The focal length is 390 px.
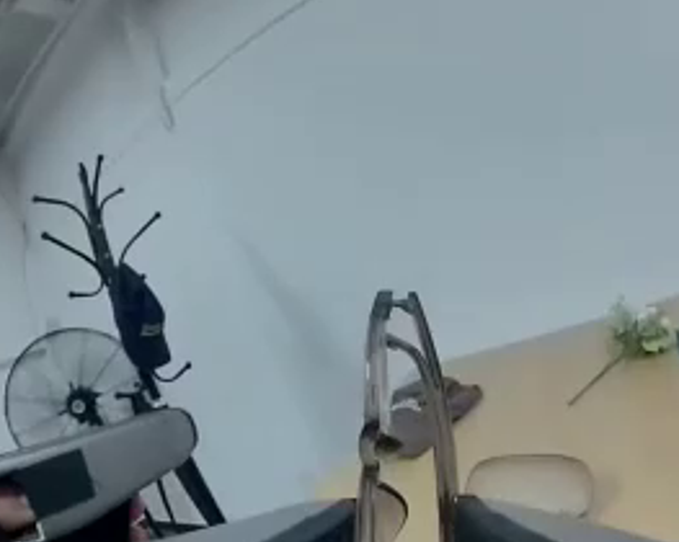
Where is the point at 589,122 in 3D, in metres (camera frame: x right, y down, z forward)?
(0.785, -0.497, 1.074)

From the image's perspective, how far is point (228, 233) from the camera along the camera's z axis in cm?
183.7

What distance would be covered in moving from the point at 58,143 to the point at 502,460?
3.296 m

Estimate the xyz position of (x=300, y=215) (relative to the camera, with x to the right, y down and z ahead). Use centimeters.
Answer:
(-16.1, -22.9, 163.2)

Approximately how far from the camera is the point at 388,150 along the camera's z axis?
4.656 ft

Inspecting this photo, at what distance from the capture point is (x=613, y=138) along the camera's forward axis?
104.5cm

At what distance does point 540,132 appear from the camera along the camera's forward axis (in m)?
1.155

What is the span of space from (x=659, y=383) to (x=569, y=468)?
325 millimetres

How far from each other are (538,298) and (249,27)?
1693mm

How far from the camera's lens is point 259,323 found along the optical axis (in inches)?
71.16

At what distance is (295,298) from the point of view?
5.554 feet

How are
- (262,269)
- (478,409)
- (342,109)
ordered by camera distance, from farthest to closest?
1. (262,269)
2. (342,109)
3. (478,409)

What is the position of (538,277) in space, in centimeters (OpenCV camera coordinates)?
(66.0, 1.5, 120.4)

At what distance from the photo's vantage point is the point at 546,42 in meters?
1.112

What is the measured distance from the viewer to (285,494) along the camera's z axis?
6.201 ft

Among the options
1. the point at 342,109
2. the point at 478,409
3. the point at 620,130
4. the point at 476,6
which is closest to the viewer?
the point at 478,409

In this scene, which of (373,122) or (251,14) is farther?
(251,14)

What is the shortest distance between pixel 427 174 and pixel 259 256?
826 mm

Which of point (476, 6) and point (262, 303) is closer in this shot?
point (476, 6)

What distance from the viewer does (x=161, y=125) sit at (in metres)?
1.999

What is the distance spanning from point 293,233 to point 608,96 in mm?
1281

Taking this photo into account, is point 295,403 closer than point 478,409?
No

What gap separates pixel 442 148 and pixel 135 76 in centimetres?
183.8
